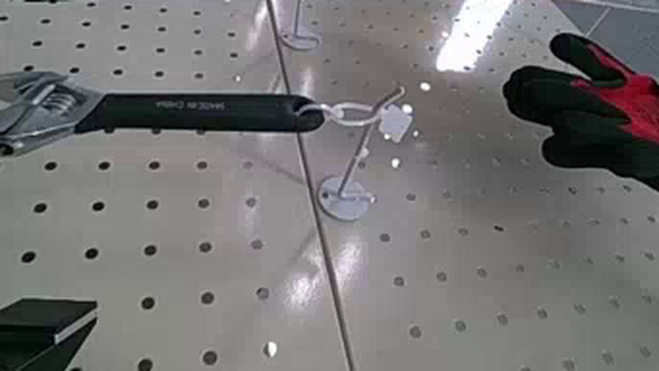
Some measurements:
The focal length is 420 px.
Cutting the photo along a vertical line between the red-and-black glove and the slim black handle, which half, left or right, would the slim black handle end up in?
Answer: left
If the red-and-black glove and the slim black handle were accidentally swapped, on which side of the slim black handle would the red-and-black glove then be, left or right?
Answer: left
